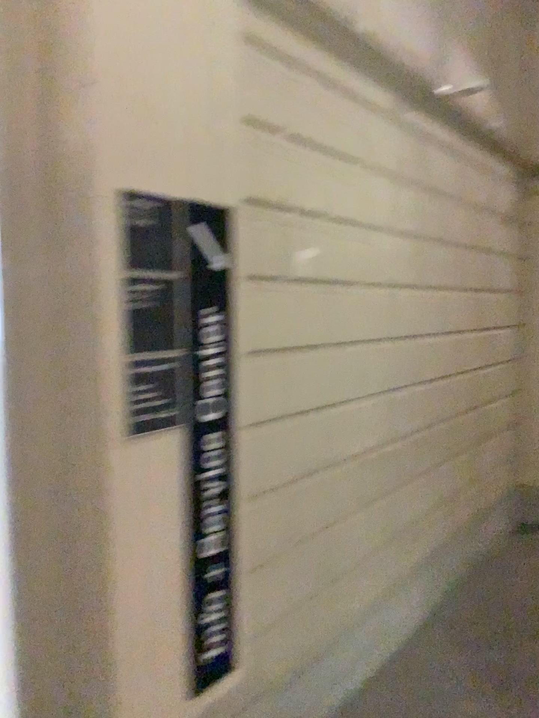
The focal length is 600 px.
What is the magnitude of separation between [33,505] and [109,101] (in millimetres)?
1054

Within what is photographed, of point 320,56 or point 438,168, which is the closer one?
point 320,56

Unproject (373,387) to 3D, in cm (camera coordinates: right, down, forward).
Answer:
(51, 15, 297)

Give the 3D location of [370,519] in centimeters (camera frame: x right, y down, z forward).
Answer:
(51, 82, 303)

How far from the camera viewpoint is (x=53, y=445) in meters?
1.60

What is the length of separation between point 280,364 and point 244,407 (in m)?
0.28

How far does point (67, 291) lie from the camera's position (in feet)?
5.14

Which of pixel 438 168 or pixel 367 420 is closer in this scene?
pixel 367 420

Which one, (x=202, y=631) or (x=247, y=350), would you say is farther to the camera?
(x=247, y=350)

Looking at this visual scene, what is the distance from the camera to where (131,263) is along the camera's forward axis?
1564 millimetres

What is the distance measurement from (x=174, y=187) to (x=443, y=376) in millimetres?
2490

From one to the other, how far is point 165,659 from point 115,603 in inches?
11.2

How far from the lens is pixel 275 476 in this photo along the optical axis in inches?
93.0

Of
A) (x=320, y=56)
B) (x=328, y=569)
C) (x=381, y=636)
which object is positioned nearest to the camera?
(x=320, y=56)

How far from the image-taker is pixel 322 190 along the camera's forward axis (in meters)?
2.55

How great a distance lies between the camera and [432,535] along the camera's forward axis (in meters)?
3.73

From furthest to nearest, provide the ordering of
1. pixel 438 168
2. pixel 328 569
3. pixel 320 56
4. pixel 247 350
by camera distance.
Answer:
pixel 438 168, pixel 328 569, pixel 320 56, pixel 247 350

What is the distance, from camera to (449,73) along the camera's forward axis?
10.9 feet

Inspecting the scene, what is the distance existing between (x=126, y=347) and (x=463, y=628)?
2.98 metres

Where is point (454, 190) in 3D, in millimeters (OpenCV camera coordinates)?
(1126, -1017, 3658)

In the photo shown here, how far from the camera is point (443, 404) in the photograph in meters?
3.71

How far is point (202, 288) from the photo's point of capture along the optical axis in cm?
176

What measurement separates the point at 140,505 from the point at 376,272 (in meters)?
1.78
